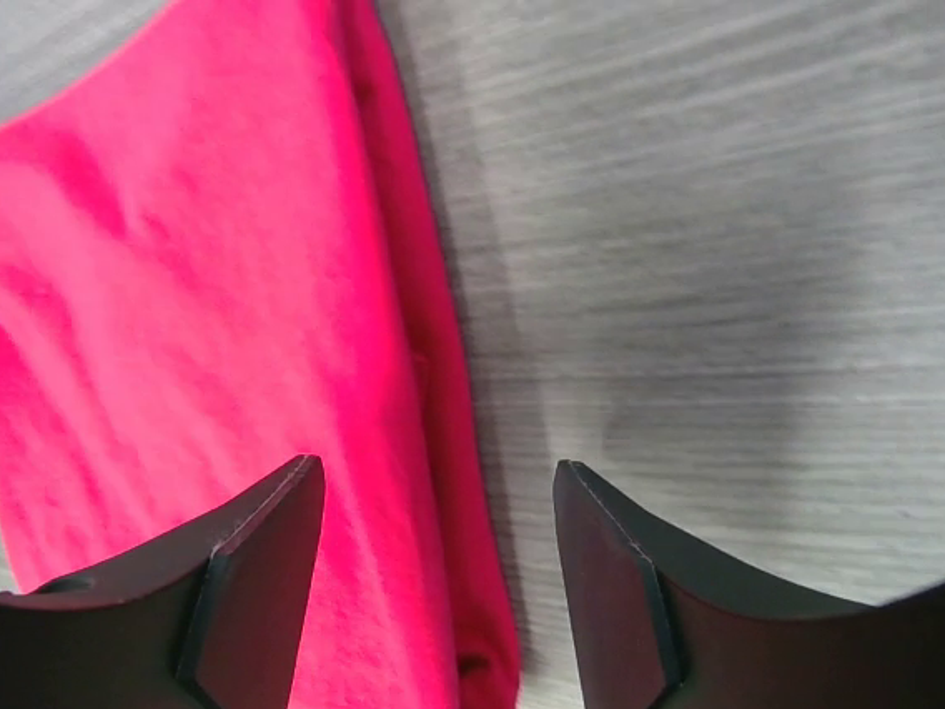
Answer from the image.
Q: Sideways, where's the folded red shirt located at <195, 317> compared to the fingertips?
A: I'd say 6.9 centimetres left.
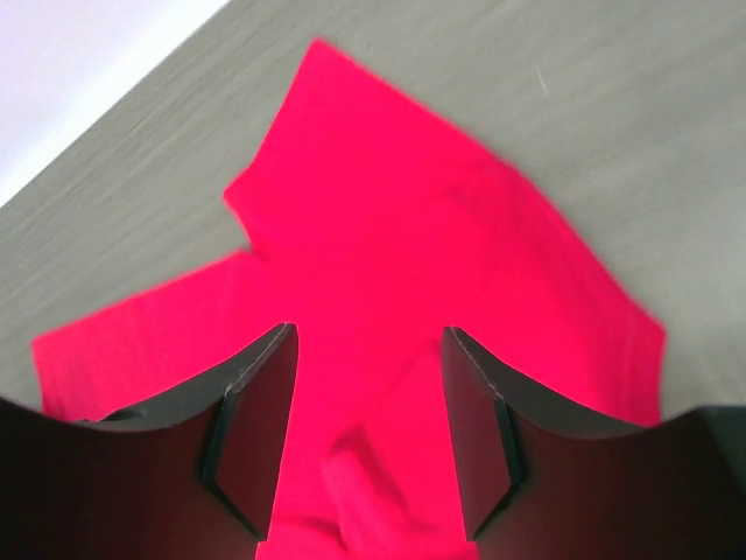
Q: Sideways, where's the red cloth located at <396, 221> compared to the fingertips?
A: I'd say 1.8 centimetres right.
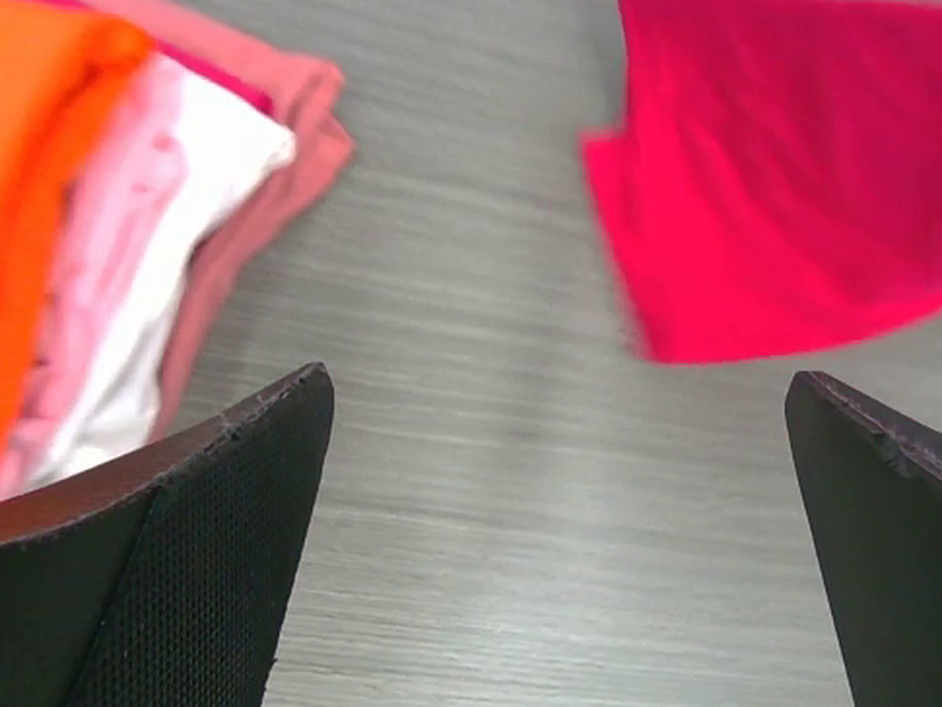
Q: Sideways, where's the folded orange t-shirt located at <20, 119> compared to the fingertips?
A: I'd say 16.0 centimetres left.
